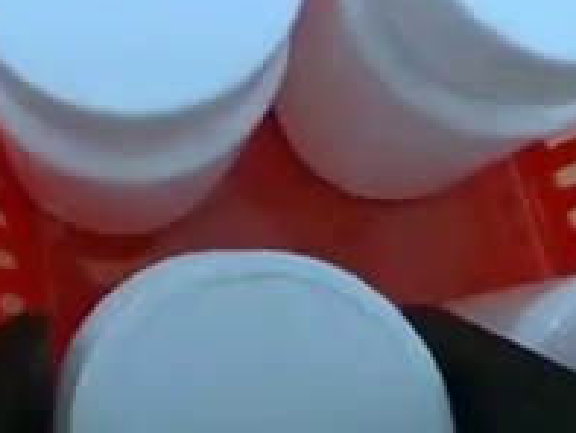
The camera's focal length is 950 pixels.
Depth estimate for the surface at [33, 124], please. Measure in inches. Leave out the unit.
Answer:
3.7
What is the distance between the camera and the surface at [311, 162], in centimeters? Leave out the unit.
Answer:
15.7
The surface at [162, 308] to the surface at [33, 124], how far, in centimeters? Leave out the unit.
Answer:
2.5
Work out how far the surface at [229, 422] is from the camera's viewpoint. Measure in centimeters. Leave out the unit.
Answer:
8.4
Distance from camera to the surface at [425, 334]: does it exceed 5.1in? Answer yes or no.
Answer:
no
